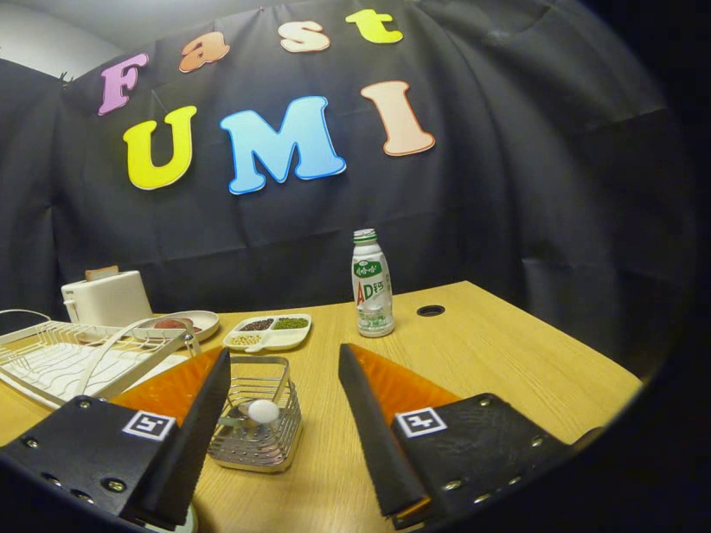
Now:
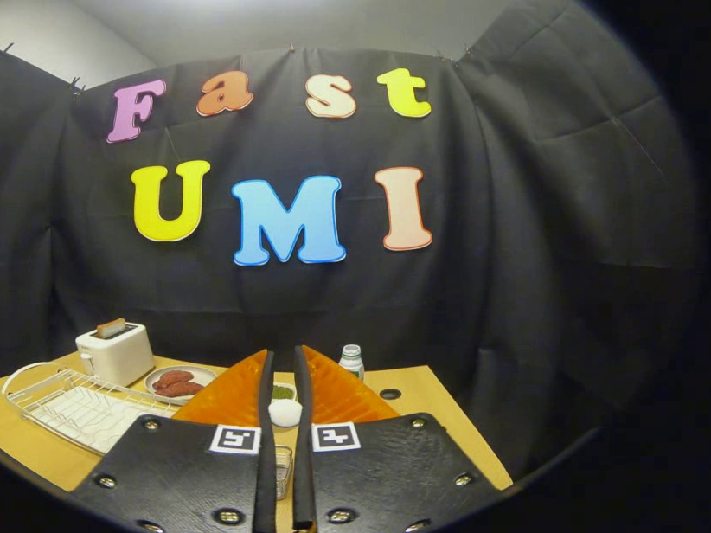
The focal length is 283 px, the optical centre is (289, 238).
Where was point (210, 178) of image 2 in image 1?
[198, 120]
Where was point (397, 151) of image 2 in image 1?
[378, 70]
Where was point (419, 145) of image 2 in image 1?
[399, 63]
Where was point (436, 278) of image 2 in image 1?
[450, 181]
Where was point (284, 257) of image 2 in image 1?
[281, 177]
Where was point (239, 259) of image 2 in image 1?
[234, 188]
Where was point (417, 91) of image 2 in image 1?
[386, 23]
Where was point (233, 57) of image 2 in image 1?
[207, 24]
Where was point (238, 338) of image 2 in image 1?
[243, 277]
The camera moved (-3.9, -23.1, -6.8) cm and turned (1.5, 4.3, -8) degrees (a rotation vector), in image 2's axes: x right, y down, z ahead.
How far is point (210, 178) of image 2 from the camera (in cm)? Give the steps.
Same point in image 1: (198, 120)
Lens distortion: too large to triangulate
Estimated depth ≈ 85.3 cm
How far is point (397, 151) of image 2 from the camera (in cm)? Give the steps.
Same point in image 1: (378, 70)
Lens distortion: too large to triangulate
Estimated depth ≈ 82.5 cm
